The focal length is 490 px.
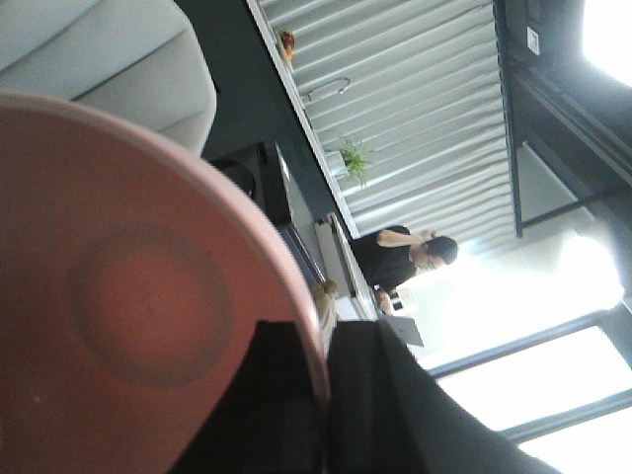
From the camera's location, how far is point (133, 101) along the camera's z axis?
3.336ft

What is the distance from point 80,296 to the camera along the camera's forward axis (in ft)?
0.536

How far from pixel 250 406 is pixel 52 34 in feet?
3.202

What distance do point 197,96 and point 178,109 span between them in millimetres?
52

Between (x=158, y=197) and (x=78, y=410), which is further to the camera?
(x=78, y=410)

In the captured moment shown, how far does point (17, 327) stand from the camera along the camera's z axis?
0.522 ft

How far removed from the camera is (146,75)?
101.2 cm

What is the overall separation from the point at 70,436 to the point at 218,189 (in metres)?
0.114

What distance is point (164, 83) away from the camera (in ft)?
3.379

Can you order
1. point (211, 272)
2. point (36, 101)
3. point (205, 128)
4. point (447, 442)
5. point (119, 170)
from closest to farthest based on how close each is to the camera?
point (447, 442) < point (36, 101) < point (119, 170) < point (211, 272) < point (205, 128)

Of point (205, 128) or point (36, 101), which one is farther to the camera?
point (205, 128)

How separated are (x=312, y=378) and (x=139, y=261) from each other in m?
0.086

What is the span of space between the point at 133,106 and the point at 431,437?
1.062 meters

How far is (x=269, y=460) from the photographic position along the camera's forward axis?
73 millimetres

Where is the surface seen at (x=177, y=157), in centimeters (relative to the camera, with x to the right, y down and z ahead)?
(-2.8, -1.4, 9.9)

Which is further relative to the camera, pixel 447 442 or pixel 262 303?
pixel 262 303

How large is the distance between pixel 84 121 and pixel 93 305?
8.4cm

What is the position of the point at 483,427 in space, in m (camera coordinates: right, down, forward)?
(0.026, 0.031, 0.076)

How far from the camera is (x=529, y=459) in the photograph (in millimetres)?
69

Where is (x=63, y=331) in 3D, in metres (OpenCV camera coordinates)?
(-0.084, 0.036, 0.165)

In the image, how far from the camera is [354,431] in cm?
8.4

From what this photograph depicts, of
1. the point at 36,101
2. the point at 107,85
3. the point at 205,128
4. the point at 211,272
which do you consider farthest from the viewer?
the point at 205,128

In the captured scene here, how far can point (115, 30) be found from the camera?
93.5 centimetres
